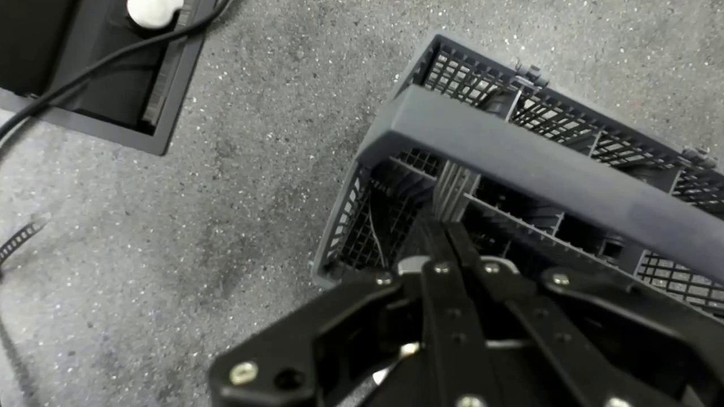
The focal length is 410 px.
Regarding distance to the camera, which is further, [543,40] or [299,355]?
[543,40]

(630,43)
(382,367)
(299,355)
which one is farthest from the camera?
(630,43)

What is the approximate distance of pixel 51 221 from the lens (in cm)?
33.0

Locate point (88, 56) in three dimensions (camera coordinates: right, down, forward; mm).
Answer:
(-227, -121, 341)

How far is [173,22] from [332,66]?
139mm

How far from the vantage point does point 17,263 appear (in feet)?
1.074

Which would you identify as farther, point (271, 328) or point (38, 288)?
point (38, 288)

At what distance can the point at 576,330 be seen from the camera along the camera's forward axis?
0.092 meters

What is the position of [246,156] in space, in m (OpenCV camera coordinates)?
(-0.096, -0.038, 0.336)

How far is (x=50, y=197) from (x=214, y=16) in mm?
196

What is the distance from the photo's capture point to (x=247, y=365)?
0.284 feet

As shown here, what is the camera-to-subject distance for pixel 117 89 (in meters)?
0.338

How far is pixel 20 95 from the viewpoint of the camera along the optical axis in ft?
1.087

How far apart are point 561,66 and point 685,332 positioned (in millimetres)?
305

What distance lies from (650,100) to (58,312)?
51.2 centimetres

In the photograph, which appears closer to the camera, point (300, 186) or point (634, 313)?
point (634, 313)

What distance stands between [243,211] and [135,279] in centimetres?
10.0

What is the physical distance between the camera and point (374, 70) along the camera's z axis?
343mm

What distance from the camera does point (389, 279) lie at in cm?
11.9

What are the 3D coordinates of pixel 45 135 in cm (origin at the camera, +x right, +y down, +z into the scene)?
(-25.7, -5.5, 33.4)

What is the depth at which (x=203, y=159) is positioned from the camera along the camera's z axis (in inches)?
13.21

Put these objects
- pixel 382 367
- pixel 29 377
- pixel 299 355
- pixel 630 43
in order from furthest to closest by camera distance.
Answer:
pixel 630 43 > pixel 29 377 > pixel 382 367 > pixel 299 355

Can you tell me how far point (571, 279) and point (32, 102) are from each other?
0.402 meters
